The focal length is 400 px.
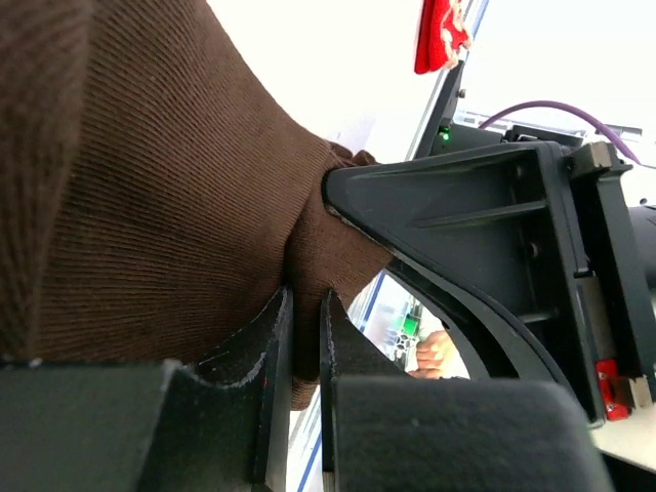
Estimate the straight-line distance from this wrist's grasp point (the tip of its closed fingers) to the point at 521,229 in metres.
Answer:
0.08

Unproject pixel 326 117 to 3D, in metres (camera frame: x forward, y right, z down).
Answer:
(0.162, 0.000, -0.053)

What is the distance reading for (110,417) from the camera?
0.03 m

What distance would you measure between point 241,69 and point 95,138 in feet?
0.14

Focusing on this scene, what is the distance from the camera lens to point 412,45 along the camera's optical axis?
0.25 m

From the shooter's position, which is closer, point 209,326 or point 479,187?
point 209,326

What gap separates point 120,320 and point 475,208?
121mm

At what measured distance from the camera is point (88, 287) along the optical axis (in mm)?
74

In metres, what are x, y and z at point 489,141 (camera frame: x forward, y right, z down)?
(0.365, 0.149, -0.098)

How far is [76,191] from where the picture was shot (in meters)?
0.07

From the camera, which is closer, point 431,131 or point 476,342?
point 476,342

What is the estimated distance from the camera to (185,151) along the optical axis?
0.08 metres

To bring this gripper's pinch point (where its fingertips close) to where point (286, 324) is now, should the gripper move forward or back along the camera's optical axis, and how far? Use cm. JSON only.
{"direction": "back", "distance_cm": 4.5}

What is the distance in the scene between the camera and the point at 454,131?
381 mm

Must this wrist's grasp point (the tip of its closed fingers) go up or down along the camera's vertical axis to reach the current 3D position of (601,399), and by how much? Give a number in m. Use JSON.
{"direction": "down", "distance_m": 0.031}

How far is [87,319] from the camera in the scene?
7.5cm

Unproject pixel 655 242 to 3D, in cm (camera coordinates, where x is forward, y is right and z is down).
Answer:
(14.7, 12.2, -0.2)

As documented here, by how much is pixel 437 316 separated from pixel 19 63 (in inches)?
6.37

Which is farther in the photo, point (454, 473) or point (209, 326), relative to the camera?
point (209, 326)

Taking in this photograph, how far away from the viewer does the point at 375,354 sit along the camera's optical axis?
0.09m

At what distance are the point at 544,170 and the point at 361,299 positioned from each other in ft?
0.71

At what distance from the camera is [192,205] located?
0.09m

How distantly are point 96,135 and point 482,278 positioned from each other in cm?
12.7

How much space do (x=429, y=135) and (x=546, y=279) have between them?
10.28 inches

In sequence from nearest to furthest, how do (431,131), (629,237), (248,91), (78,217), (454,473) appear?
(454,473)
(78,217)
(248,91)
(629,237)
(431,131)

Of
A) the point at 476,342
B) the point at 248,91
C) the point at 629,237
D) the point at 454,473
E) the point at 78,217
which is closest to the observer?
the point at 454,473

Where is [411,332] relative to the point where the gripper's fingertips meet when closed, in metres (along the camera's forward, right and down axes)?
(0.687, 0.183, 0.157)
